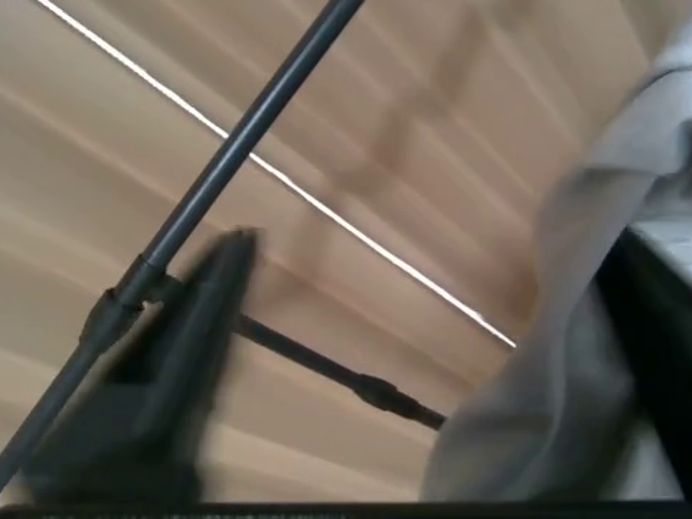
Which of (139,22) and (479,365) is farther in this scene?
(479,365)

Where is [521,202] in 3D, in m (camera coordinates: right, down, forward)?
(0.320, -0.104, 0.836)

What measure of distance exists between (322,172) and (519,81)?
1.187ft

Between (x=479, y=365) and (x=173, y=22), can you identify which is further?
(x=479, y=365)

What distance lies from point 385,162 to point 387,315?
10.51 inches

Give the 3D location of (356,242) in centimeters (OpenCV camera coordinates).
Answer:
(1.8, -2.6, 73.5)

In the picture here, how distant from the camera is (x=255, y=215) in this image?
26.22 inches

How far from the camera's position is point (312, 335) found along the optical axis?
0.79m

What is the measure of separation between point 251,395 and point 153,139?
41.7 cm

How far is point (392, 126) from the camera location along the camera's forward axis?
69.9cm

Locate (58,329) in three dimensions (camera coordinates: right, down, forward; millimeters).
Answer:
(-368, 90, 632)

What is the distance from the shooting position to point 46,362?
642 mm

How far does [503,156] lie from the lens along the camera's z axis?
787 mm

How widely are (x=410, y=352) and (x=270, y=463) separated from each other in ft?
1.04

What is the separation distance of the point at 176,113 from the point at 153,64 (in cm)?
5.8

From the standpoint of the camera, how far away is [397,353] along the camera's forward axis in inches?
34.30

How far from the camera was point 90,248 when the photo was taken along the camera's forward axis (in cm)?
60.9

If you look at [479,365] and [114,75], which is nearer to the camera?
[114,75]

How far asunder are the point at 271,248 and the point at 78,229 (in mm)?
242

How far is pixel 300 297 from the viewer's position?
756 mm

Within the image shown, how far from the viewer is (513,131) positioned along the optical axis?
0.77 metres
